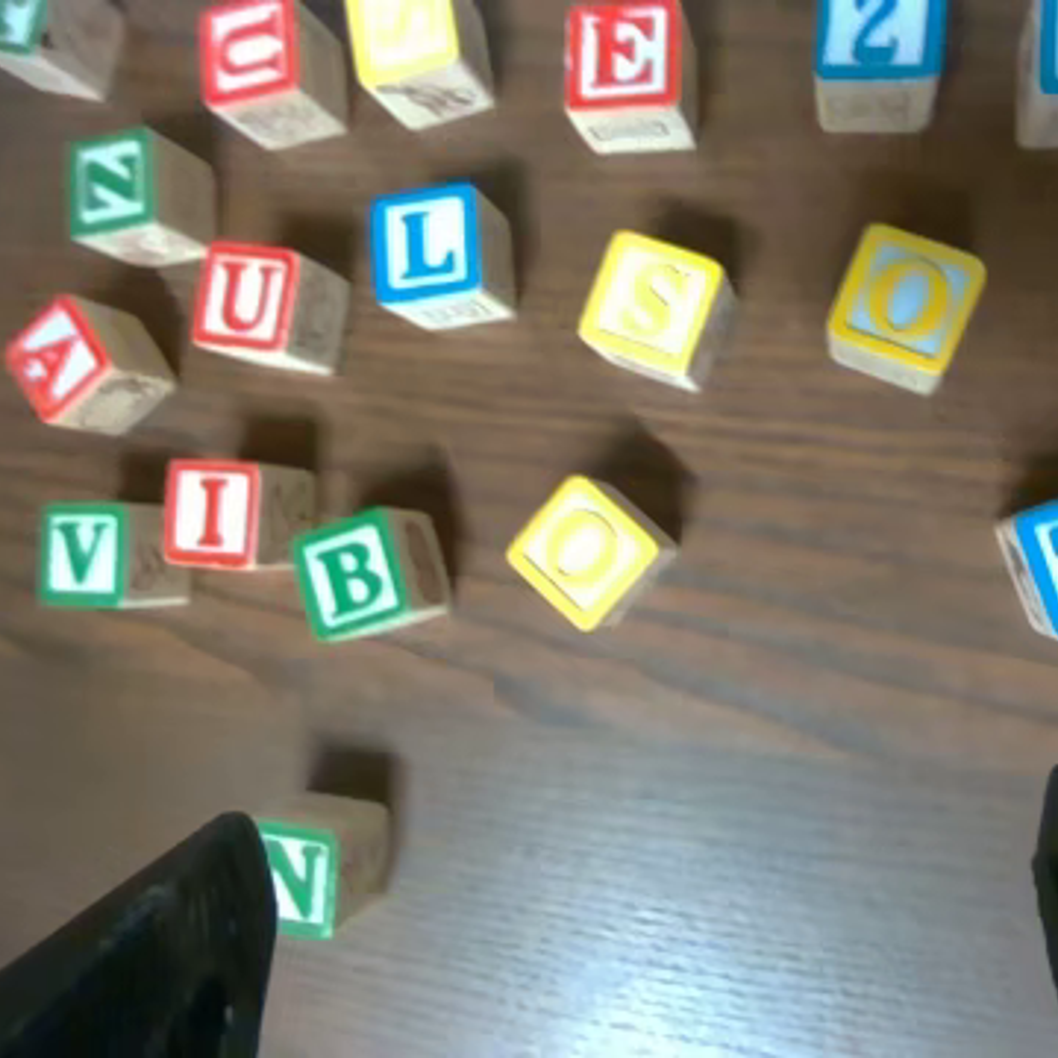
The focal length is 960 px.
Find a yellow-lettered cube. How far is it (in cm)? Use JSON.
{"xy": [912, 280], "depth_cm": 22.7}
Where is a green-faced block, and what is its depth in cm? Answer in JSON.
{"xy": [371, 562], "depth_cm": 25.7}
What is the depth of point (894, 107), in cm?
24.5
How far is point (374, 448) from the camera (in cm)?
29.1
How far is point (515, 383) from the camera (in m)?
0.281
